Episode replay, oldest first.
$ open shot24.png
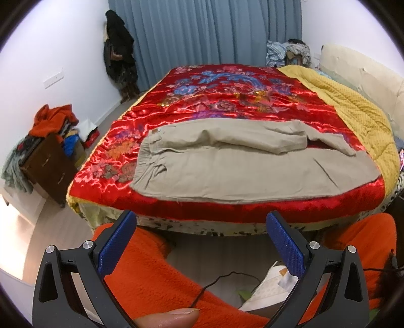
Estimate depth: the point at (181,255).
Looks like 686 mm.
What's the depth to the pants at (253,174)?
402 mm or so.
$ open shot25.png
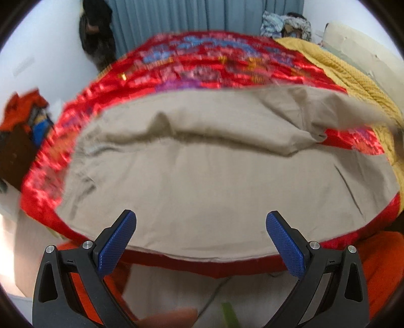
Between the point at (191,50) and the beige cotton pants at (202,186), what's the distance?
Roughly 779 mm in a straight line.
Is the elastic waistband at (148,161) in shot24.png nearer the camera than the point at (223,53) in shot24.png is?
Yes
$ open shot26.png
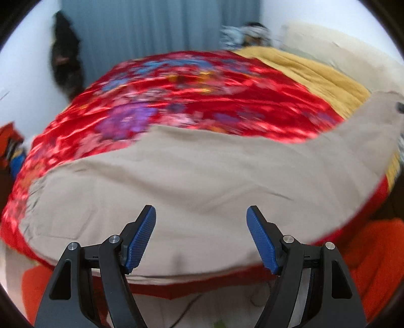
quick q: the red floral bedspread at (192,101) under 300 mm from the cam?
No
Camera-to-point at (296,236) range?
171 mm, roughly.
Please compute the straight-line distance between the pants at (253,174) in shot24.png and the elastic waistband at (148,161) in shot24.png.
Around 303 mm, point to point.
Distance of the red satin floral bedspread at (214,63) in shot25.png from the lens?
It's 477 mm away.
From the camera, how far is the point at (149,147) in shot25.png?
It's about 278 mm away.
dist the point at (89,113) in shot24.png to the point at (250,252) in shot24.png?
About 2431 mm, straight-line.
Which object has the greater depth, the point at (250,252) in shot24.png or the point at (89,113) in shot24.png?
The point at (89,113) in shot24.png, by depth.
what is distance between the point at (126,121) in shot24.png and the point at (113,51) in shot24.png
About 2004 mm apart.
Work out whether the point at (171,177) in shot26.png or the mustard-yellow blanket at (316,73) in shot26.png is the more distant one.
The mustard-yellow blanket at (316,73) in shot26.png is farther.
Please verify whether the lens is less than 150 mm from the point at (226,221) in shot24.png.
No
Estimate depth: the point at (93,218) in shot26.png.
The point at (93,218) in shot26.png sits about 181 mm away.
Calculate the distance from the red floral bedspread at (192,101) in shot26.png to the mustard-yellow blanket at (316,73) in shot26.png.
Just about 860 mm.
